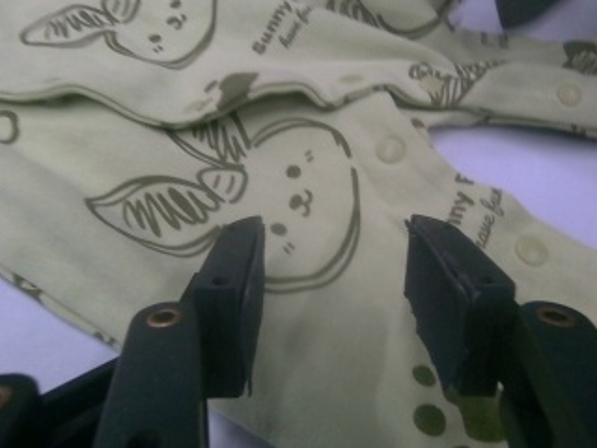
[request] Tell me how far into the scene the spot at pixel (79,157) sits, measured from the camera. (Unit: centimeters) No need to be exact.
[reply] 14 cm.
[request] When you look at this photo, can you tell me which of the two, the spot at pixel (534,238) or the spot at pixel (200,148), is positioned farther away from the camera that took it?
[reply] The spot at pixel (200,148).
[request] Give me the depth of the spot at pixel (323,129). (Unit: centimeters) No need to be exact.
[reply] 15 cm.
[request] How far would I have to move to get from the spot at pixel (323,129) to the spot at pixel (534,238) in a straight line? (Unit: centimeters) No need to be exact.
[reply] 8 cm.
